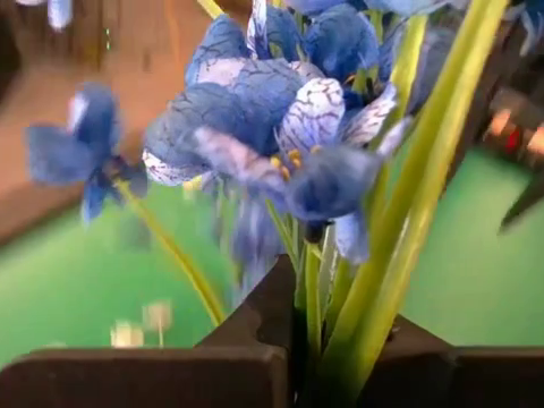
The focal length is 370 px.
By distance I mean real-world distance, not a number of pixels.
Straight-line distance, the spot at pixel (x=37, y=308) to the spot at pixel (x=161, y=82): 2.228 metres.
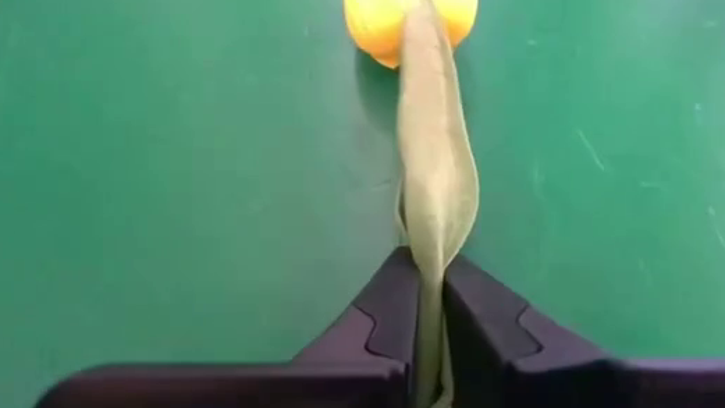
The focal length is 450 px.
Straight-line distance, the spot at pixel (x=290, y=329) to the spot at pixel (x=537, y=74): 0.096 metres.
